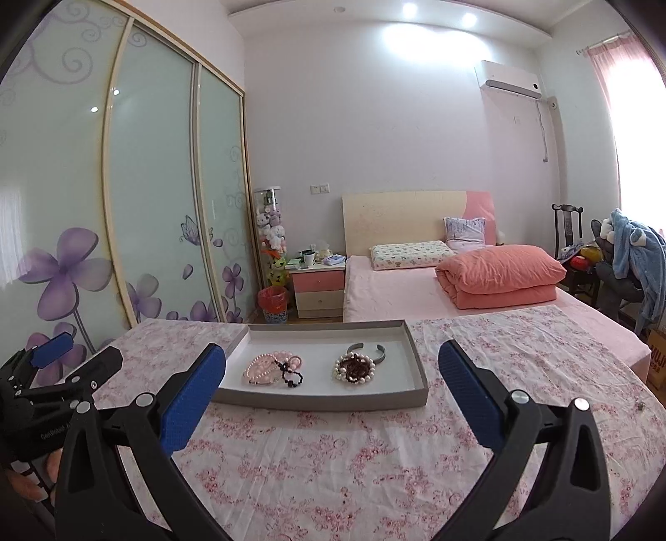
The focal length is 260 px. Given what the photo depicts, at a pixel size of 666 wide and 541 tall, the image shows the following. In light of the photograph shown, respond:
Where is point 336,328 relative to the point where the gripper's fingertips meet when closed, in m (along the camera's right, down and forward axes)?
(0.008, 0.078, 0.370)

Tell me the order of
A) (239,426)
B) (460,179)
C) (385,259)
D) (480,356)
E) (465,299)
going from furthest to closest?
1. (460,179)
2. (385,259)
3. (465,299)
4. (480,356)
5. (239,426)

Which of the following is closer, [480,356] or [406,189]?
[480,356]

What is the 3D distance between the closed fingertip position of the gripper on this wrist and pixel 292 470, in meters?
0.210

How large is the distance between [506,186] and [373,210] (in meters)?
1.469

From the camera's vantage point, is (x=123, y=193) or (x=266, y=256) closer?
(x=123, y=193)

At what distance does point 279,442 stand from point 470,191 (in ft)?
8.324

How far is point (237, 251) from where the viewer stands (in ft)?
6.851

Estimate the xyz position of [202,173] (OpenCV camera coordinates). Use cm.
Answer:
(-88.5, -65.7, 149.5)

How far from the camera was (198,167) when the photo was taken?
1450mm

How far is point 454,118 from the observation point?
6.528 feet

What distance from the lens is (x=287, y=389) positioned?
360 mm

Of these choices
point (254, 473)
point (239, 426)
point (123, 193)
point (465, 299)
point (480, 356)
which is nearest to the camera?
point (254, 473)

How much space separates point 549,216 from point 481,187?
103.1 centimetres

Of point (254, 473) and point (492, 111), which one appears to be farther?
point (492, 111)

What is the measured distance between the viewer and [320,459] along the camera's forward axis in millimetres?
233

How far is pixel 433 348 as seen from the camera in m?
0.430

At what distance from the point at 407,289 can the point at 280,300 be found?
1.083m

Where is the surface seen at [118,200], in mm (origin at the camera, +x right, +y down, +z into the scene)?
(-978, -320, 839)

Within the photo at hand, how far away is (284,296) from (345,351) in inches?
68.88

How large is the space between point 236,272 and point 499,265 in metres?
1.884

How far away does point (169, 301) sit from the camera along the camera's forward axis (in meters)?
1.220

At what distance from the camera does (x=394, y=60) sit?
187.9 centimetres

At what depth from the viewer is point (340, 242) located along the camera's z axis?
2.404 metres

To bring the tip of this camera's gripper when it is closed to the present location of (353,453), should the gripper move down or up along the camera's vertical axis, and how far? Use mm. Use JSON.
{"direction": "down", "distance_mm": 173}

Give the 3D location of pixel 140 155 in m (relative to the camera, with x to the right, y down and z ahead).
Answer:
(-0.986, -0.590, 0.948)

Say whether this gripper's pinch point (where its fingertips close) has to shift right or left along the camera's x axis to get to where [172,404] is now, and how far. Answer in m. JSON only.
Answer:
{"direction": "left", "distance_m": 0.052}
